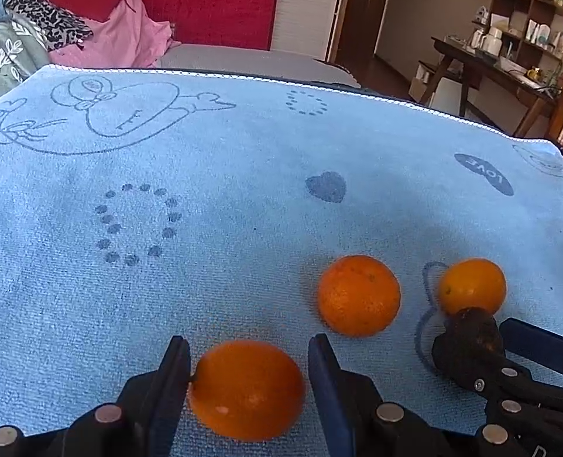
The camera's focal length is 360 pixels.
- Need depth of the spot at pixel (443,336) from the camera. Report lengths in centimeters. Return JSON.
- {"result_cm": 15.6}
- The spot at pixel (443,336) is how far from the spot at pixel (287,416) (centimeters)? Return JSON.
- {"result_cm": 9.2}
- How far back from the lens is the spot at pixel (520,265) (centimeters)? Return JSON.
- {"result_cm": 23.7}
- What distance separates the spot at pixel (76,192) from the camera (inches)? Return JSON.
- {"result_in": 7.7}
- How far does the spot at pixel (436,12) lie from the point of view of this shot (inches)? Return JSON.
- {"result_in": 120.4}
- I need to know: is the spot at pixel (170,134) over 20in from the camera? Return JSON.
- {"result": false}
